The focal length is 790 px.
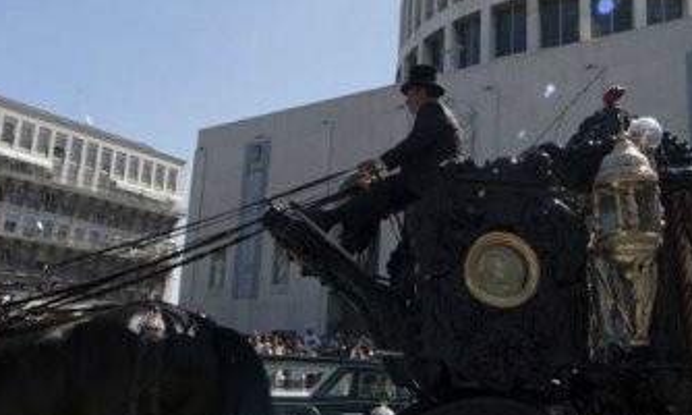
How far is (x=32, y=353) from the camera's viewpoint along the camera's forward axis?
486cm

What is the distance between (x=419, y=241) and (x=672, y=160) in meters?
1.61

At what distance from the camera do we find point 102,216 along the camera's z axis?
62506mm

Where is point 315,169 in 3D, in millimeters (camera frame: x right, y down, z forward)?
(-1387, -2032, 43670)

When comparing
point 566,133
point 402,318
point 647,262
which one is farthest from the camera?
point 566,133

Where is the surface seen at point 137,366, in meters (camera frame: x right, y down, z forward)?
(-1.10, 0.87, 4.61)

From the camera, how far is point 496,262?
422cm

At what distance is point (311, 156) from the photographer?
44.6 metres

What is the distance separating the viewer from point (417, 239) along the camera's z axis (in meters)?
4.36

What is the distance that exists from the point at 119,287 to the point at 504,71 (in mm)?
34263

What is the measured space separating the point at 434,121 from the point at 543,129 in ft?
101

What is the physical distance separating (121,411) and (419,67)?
9.35ft

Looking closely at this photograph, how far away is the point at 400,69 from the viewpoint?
2203 inches

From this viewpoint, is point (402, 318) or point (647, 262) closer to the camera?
point (647, 262)

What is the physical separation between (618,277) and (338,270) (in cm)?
165

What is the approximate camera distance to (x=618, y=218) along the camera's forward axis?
3.97m

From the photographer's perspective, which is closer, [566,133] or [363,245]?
[363,245]

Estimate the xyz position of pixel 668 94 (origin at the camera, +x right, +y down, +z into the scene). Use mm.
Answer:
(13617, -4877, 31893)

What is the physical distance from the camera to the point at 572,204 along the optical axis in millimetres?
4356

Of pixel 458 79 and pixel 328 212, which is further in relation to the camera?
pixel 458 79

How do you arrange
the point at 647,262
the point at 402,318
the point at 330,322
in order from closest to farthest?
the point at 647,262
the point at 402,318
the point at 330,322

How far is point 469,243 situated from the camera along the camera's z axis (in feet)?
14.0

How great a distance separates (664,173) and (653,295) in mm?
785
